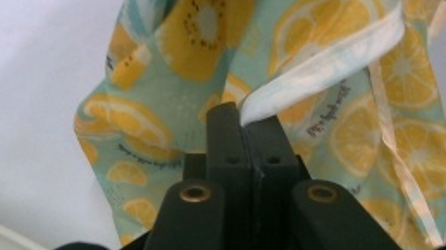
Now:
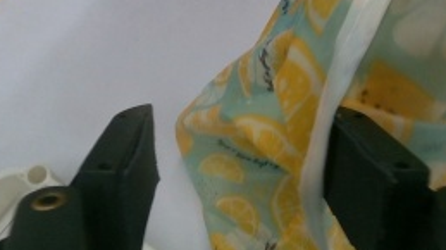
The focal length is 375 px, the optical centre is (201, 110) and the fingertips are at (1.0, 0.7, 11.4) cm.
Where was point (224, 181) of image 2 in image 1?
[130, 186]
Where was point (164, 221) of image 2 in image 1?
[80, 233]
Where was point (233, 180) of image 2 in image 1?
[137, 183]
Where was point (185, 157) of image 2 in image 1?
[94, 167]
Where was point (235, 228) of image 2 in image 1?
[140, 228]
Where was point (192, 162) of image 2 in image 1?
[100, 171]
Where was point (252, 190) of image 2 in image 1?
[153, 191]
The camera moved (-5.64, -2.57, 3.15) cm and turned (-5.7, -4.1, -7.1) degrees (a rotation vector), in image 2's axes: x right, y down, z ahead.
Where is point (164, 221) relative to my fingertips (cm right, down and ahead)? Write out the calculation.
Same point in image 1: (80, 233)
Lens distortion: small
Corrected for the turn = (80, 233) rotated by (5.7, 4.1, 7.1) degrees = (100, 177)
Disparity in x = 100 - 164 = -64 px
Pixels from centre = 100 - 201 = -101 px
Depth = (focal length * move right - pixels from centre * move ahead) / disparity = (375 * (-5.64) - (-101) * 3.15) / (-64) = (-2115 - (-318.15)) / (-64) = -1796.85 / (-64) = 28.1 cm
Right of the camera = (x - centre x) * depth / focal length = (164 - 201) * 28.1 / 375 = -2.8 cm
Down from the camera = (y - centre y) * depth / focal length = (221 - 110) * 28.1 / 375 = 8.3 cm
Offset = (right, down, depth) - fingertips = (-2.8, 8.3, 28.1) - (1.0, 0.7, 11.4) = (-3.8, 7.6, 16.7) cm
Between the fingers? no
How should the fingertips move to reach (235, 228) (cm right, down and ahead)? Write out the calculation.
Same point in image 1: (140, 228)
Lens distortion: small
Corrected for the turn = (140, 228) rotated by (5.7, 4.1, 7.1) degrees = (157, 181)
Disparity in x = 157 - 235 = -78 px
Pixels from centre = 157 - 201 = -44 px
Depth = (focal length * move right - pixels from centre * move ahead) / disparity = (375 * (-5.64) - (-44) * 3.15) / (-78) = (-2115 - (-138.6)) / (-78) = -1976.4 / (-78) = 25.3 cm
Right of the camera = (x - centre x) * depth / focal length = (235 - 201) * 25.3 / 375 = 2.3 cm
Down from the camera = (y - centre y) * depth / focal length = (228 - 110) * 25.3 / 375 = 8.0 cm
Offset = (right, down, depth) - fingertips = (2.3, 8.0, 25.3) - (1.0, 0.7, 11.4) = (1.3, 7.3, 13.9) cm
Between the fingers? no
